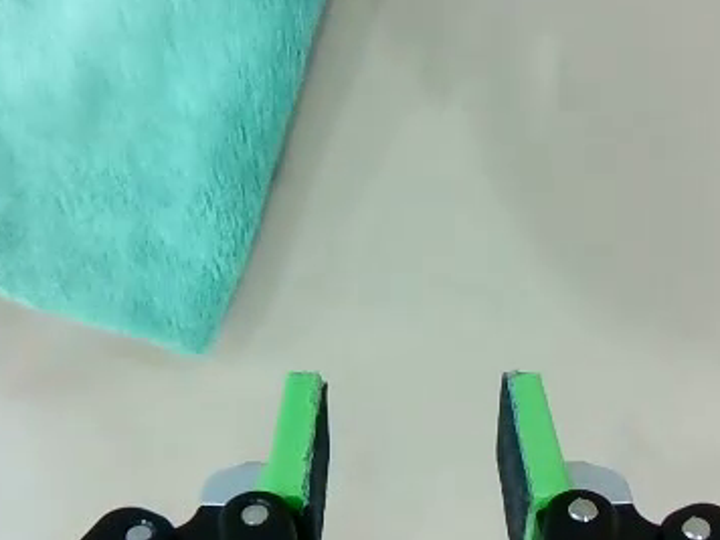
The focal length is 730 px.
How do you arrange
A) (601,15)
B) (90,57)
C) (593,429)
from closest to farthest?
(601,15)
(90,57)
(593,429)

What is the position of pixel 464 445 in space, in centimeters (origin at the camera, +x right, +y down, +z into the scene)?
(4.3, 7.4, 30.1)

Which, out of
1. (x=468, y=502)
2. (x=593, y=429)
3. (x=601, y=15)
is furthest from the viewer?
(x=468, y=502)

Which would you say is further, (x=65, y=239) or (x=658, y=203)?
(x=65, y=239)

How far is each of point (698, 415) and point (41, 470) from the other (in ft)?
1.103

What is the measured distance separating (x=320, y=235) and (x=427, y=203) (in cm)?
4.4

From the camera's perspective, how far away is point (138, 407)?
0.337m

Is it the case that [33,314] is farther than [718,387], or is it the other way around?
[33,314]

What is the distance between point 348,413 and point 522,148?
13.4cm

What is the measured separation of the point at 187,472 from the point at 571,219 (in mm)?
219

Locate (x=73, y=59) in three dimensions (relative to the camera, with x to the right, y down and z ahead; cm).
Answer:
(-11.3, -8.1, 26.6)

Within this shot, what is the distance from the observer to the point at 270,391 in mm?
314

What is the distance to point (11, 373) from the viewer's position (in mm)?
353

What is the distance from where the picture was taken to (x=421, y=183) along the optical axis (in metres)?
0.263

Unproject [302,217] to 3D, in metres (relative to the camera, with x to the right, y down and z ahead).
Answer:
(-0.022, -0.020, 0.280)

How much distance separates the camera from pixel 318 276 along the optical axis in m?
0.287

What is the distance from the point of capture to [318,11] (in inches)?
9.19

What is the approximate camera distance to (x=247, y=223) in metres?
0.268

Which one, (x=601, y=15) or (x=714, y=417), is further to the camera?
(x=714, y=417)

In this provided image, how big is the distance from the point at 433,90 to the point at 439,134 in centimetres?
1.6

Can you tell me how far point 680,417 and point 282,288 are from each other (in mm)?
169

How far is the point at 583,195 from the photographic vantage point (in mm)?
250

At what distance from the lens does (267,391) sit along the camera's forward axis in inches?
12.36
